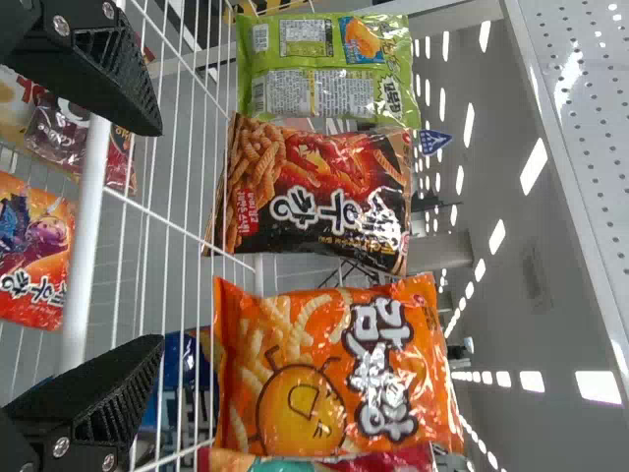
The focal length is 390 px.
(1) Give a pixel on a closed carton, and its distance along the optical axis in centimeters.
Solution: no closed carton in this image
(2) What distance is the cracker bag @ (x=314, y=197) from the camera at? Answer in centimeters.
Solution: 40.0
